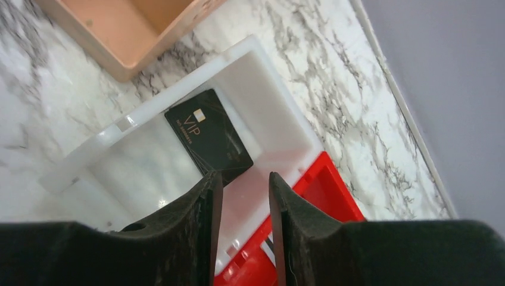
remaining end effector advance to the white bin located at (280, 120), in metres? I'd say 0.089m.
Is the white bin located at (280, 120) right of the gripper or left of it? I'd say right.
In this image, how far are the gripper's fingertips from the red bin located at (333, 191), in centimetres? 13.8cm.
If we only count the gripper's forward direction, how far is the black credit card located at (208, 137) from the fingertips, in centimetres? 9.0cm from the fingertips.
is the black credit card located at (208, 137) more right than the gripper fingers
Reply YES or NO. NO.
